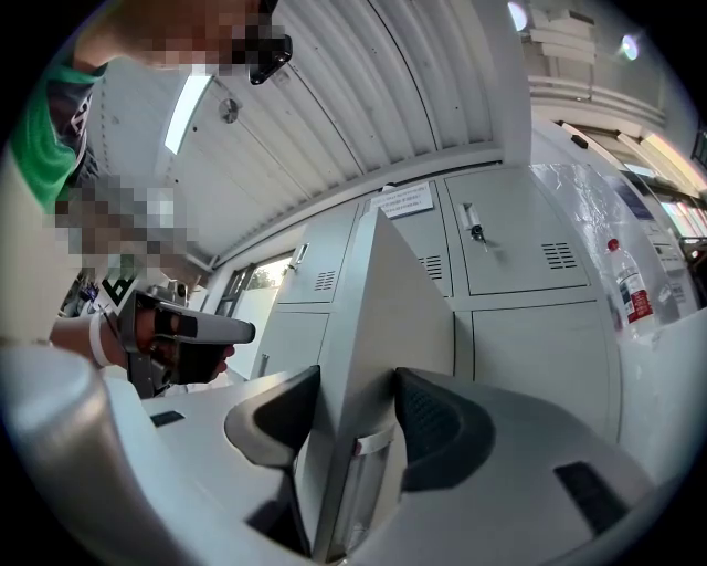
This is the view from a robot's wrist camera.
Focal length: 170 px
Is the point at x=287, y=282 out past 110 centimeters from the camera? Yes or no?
No.
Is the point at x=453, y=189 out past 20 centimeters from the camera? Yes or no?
Yes.
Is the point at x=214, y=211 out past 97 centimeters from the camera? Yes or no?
Yes.
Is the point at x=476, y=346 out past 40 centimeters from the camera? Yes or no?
No.
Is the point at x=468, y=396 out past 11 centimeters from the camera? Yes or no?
No.
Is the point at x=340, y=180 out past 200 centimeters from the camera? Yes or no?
No.
